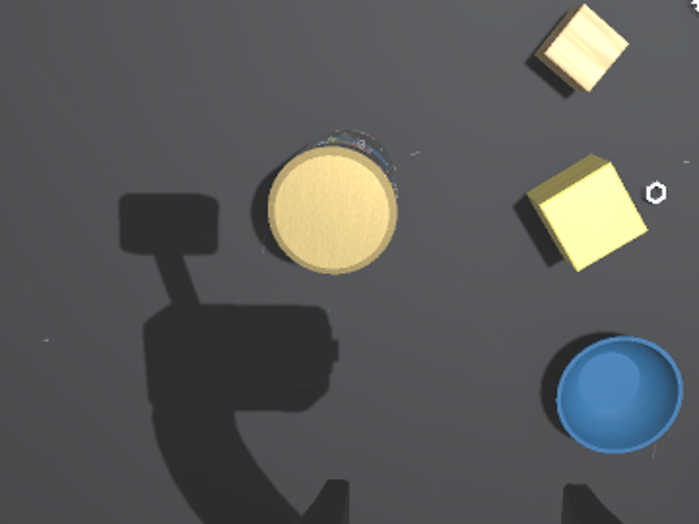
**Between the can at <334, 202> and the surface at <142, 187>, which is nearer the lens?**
The can at <334, 202>

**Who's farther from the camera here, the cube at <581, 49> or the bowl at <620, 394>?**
The bowl

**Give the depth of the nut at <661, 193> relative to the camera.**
0.501 m

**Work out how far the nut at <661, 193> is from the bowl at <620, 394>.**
0.145 m

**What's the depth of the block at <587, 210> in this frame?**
0.461 m

